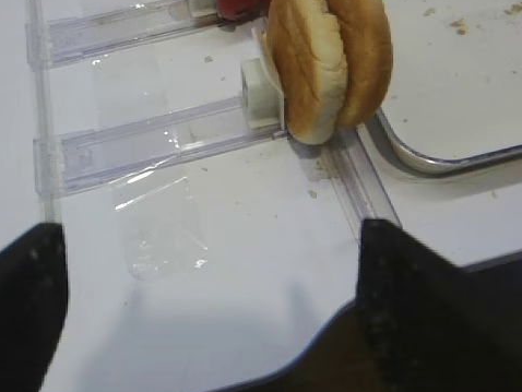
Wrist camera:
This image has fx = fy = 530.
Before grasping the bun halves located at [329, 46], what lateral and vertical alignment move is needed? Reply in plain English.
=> Needs 57 mm to the right and 17 mm up to point at the bun halves located at [329, 46].
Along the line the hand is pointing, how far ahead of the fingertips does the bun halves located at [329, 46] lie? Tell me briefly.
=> Close to 144 mm.
